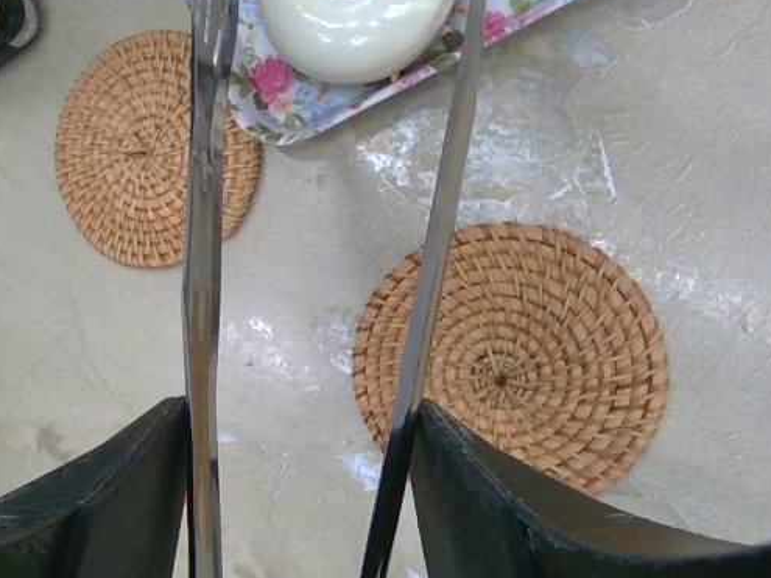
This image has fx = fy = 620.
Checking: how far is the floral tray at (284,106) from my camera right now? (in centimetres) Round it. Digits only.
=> 24
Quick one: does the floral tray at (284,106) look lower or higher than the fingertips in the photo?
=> higher
